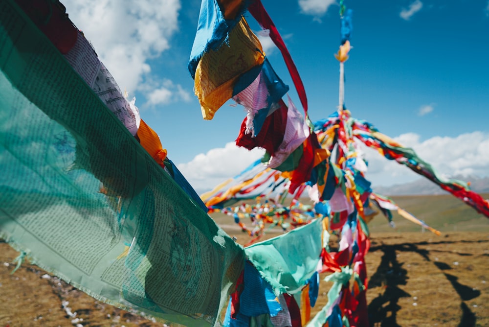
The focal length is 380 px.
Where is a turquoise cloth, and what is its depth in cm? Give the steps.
Pixel: (288, 257)
Edges: (262, 276), (322, 230)
Size in the image = √((322 - 262)² + (276 - 230)²) = 76 px
Actual size ≈ 36.0 cm
Distance = focal length × actual size / size in the image = 380 × 36.0 / 76 = 180.0 cm
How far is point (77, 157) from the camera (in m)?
0.970
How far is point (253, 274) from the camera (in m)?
1.567
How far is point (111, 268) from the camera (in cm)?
103.8
